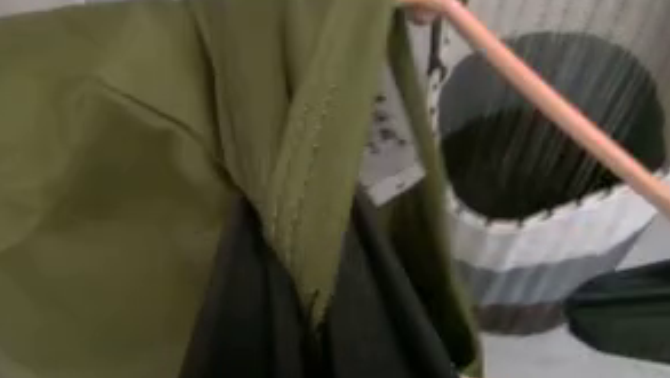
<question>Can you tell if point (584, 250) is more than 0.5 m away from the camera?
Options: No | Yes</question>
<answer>Yes</answer>
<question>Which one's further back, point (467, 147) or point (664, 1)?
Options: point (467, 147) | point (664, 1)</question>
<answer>point (467, 147)</answer>
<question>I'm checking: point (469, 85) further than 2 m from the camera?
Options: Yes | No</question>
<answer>No</answer>
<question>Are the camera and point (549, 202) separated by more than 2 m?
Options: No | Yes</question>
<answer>No</answer>
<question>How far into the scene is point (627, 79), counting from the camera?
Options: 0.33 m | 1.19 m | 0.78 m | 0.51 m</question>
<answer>1.19 m</answer>
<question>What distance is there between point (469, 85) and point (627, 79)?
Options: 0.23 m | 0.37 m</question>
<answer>0.23 m</answer>
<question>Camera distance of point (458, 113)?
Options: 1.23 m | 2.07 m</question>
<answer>1.23 m</answer>
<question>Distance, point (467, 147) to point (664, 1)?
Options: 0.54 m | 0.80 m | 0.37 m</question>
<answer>0.37 m</answer>
